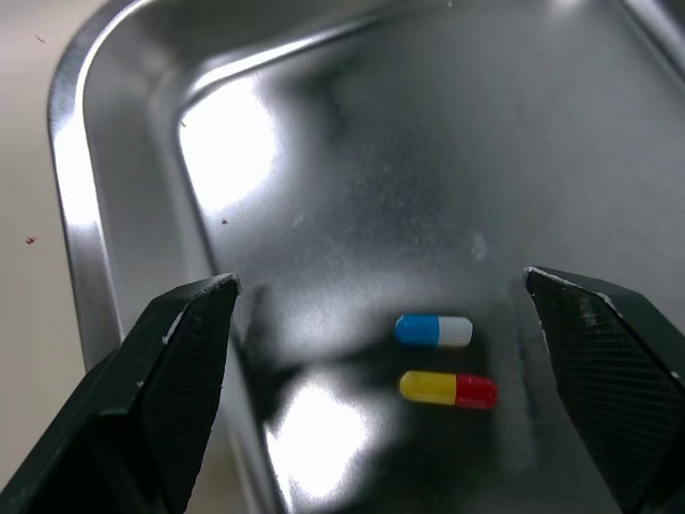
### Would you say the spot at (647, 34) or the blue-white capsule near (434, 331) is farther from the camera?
the spot at (647, 34)

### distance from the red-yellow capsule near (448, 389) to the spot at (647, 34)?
13.5 cm

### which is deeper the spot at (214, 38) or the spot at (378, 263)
the spot at (214, 38)

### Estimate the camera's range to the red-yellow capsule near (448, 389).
10.6 cm

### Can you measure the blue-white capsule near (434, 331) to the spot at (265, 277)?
4.9 cm

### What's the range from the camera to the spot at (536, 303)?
9.8 cm

